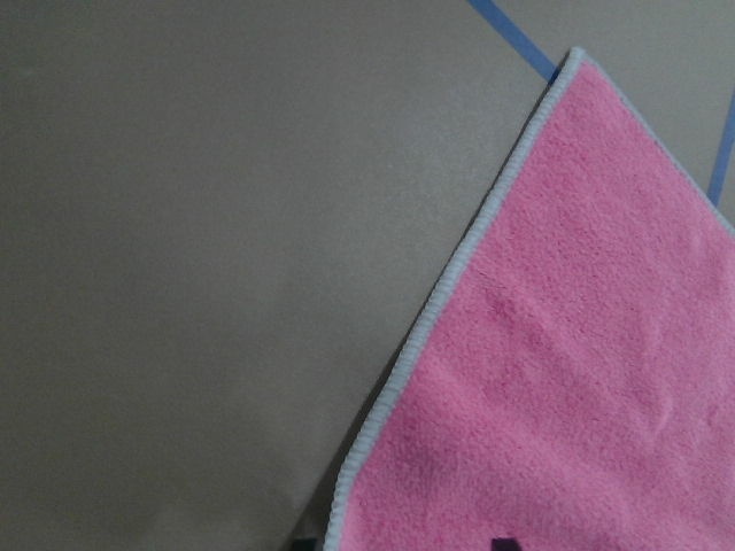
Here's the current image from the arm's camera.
The towel near 574,378 has a depth from the camera of 21.3 cm.
The point at 45,318 and the point at 379,243 sit about 10.3 cm from each other.
The point at 594,162 is at a depth of 23.8 cm.
The point at 343,343 has a depth from the camera of 17.6 cm.
Out of the point at 687,338 and the point at 379,243, the one further from the camera is the point at 687,338.
The point at 540,317 sits 21.0 cm from the camera.
Measured from the camera, the farther of the point at 45,318 and the point at 658,529 is the point at 658,529.
The estimated distance from the point at 687,338 to the towel near 574,378 is 7.8 cm.
